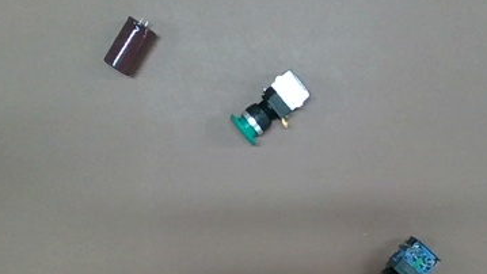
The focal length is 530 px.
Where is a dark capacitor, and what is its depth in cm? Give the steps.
Location: (134, 40)
Edge pixels: (116, 70), (145, 22)
Size in the image = √((145 − 116)² + (70 − 22)²) = 56 px
Physical size ≈ 5.4 cm
Distance = focal length × physical size ÷ size in the image = 530 × 5.4 ÷ 56 = 51.1 cm
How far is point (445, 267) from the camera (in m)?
0.57
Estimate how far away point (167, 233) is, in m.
0.56
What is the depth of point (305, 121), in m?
0.55
